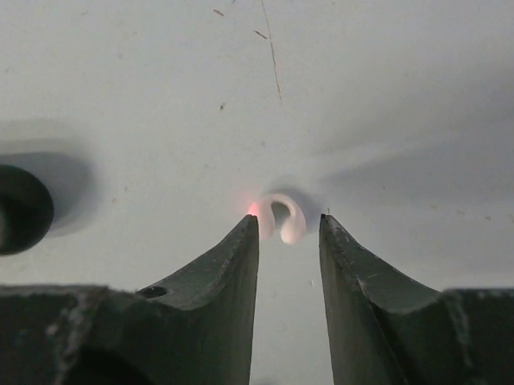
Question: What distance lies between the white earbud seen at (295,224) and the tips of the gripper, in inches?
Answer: 1.2

